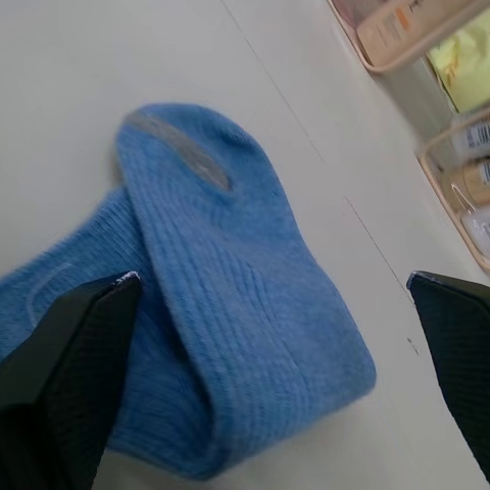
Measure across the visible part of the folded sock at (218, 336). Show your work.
Real size ≈ 7.3 cm
Opposite edges: (90, 219), (311, 422)
Size in the image = √((311 − 90)² + (422 − 219)²) = 300 px
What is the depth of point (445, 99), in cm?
42.8
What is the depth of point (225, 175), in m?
0.14
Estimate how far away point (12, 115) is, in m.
0.11
